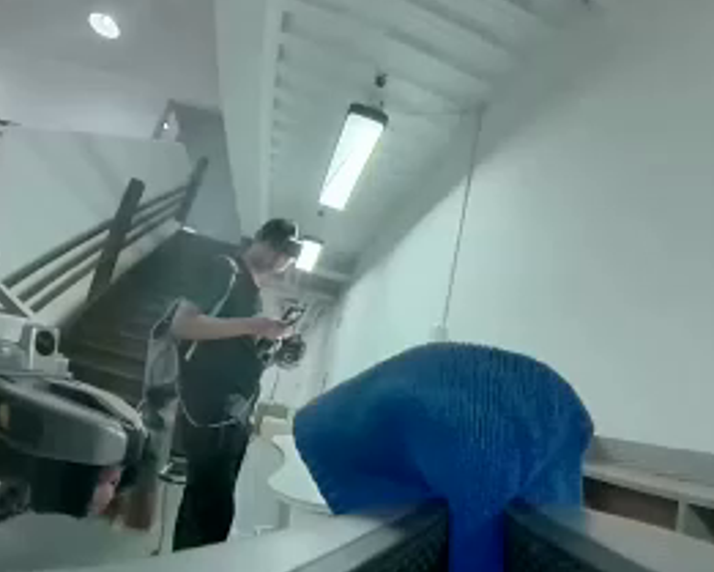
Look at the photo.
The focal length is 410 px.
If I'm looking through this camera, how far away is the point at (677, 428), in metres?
Maybe 0.538 m.

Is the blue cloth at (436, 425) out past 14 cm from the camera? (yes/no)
no

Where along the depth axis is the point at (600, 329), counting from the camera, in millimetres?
I'd estimate 818 mm.

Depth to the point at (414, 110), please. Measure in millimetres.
I'd estimate 2341 mm.

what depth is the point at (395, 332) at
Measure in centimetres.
Looks like 263.4 cm.

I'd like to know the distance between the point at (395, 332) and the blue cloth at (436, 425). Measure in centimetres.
About 255.3 cm, straight-line.

